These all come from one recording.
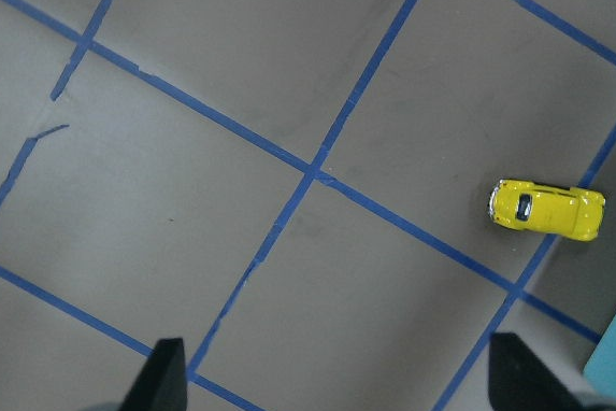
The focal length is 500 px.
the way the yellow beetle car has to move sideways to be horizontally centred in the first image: left.
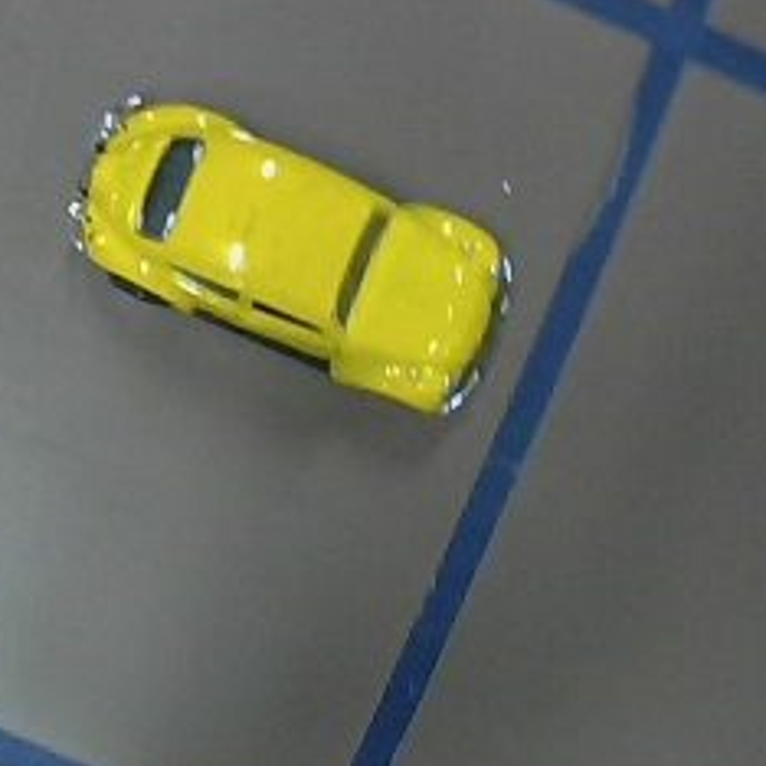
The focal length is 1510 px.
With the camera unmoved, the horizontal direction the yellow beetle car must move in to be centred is right.
